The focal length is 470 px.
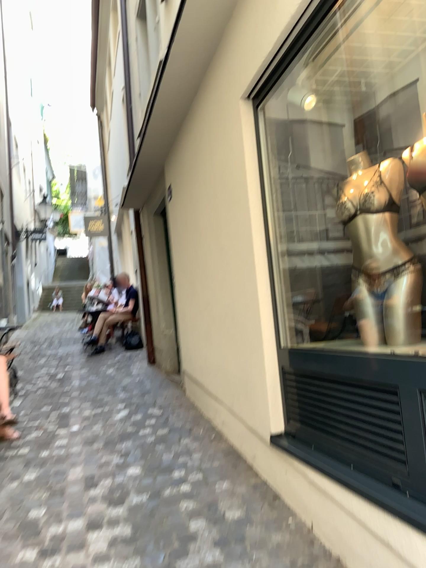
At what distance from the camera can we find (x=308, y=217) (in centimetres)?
281

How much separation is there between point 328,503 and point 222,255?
5.61 ft

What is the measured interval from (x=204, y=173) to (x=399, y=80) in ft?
4.84

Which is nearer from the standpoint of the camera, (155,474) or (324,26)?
(324,26)

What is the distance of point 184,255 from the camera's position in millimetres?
4320

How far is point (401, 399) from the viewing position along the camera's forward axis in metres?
1.58

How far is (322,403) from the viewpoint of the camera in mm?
2146

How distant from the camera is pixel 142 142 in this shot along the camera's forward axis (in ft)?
14.5

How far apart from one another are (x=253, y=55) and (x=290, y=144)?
1.93 ft

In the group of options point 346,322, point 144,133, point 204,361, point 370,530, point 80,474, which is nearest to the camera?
point 370,530

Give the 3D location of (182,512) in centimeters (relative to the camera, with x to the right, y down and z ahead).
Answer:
(-17, 120, 247)

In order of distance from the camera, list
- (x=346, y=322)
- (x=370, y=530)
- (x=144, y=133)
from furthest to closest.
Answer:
(x=144, y=133)
(x=346, y=322)
(x=370, y=530)

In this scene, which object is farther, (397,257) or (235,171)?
(235,171)

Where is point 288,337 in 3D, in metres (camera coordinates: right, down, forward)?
(0.41, 0.30, 2.63)

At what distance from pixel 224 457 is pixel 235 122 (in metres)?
2.15

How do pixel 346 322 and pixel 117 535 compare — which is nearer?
pixel 117 535

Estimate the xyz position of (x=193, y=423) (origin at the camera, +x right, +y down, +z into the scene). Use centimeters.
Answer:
(-17, 118, 395)

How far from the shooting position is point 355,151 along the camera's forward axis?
2861 millimetres

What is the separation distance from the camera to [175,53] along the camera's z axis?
3.04 metres

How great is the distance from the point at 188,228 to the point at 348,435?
2526 mm

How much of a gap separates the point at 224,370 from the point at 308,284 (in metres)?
0.99

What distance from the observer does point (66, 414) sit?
4.41m

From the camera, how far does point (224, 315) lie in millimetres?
3266
